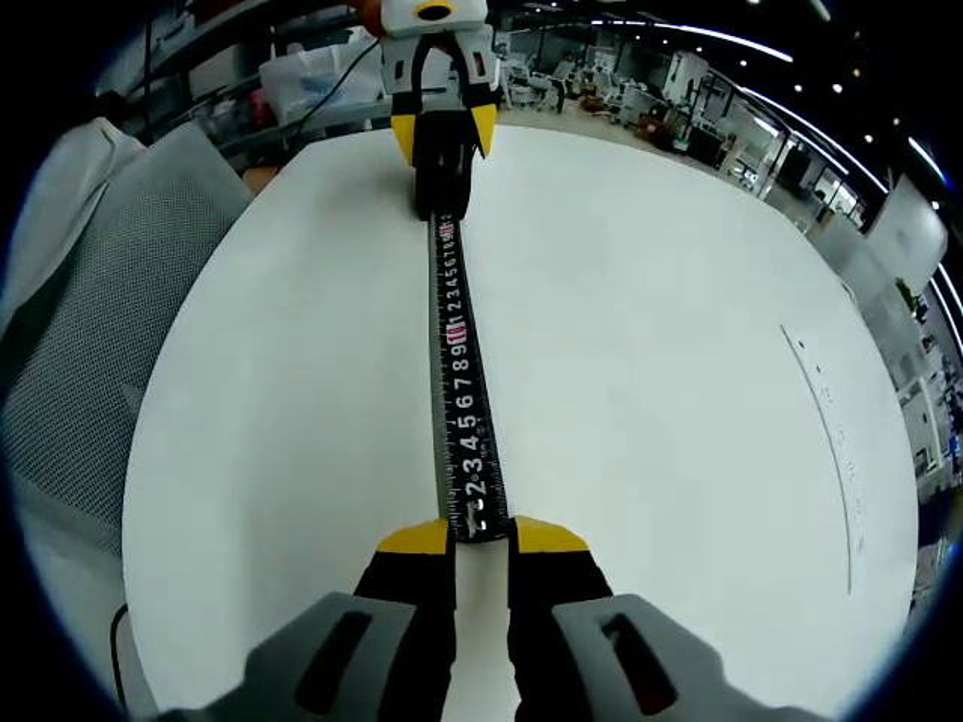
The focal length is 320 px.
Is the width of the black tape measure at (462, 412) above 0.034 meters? no
